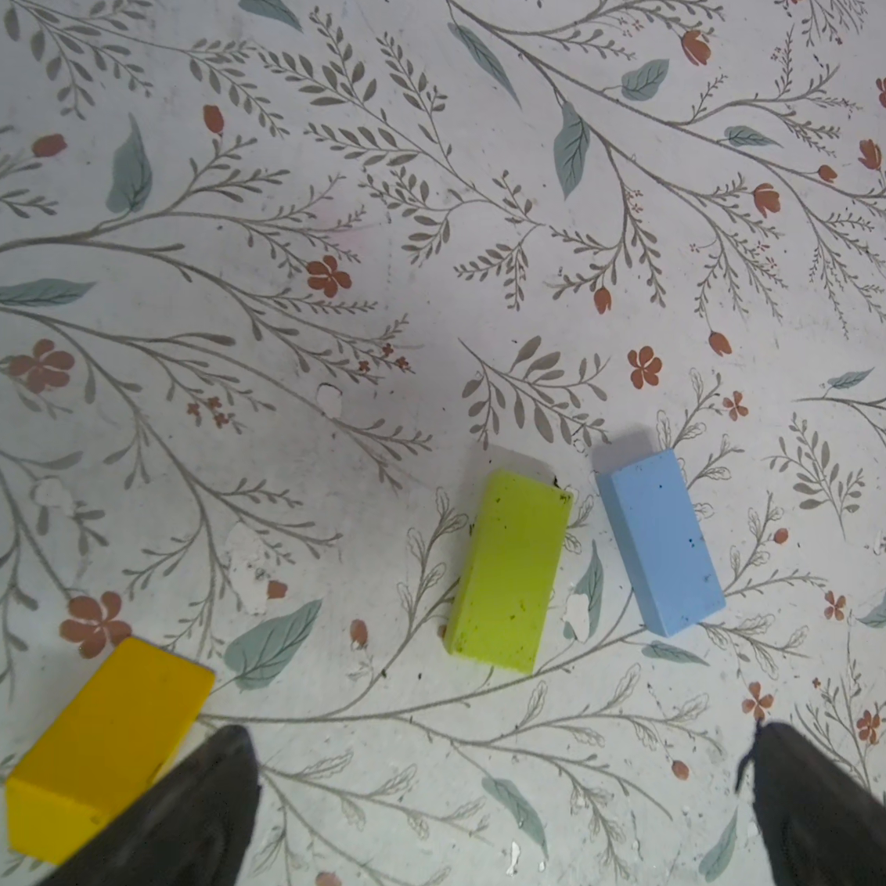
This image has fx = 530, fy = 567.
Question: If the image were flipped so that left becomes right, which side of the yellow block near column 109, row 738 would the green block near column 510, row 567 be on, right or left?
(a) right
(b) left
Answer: (b) left

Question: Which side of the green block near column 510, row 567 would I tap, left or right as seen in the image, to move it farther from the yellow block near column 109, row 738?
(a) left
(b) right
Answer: (a) left

